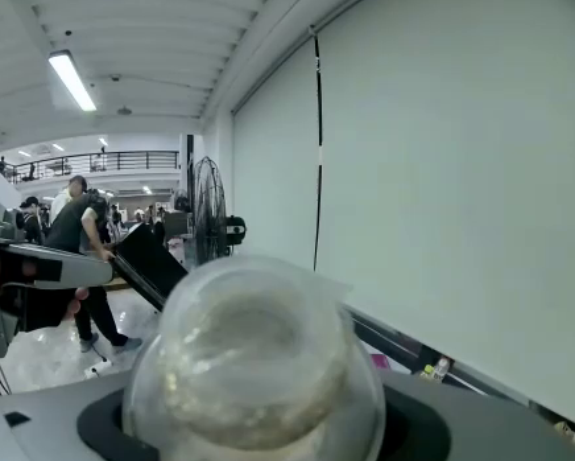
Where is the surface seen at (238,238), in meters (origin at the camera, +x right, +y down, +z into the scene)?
(-0.273, 0.040, 1.092)

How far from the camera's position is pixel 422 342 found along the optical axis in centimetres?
76.0

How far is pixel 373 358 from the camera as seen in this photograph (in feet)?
3.052

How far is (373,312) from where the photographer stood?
39.28 inches

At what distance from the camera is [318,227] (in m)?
1.377

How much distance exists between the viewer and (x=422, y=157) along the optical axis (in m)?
0.822

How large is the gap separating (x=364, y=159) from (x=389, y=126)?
8.35 inches

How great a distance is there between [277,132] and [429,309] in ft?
5.646

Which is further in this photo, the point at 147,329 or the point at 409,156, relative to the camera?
the point at 147,329

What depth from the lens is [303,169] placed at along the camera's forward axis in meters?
1.499

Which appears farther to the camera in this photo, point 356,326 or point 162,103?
point 162,103

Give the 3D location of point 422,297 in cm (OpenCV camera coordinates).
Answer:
(61.4, 27.4, 79.8)

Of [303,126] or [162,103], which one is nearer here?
[303,126]

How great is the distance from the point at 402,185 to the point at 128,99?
350.2 centimetres

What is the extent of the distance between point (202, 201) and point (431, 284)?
3.772ft

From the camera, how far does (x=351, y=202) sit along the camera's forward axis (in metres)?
1.155

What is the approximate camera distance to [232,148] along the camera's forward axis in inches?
106.17
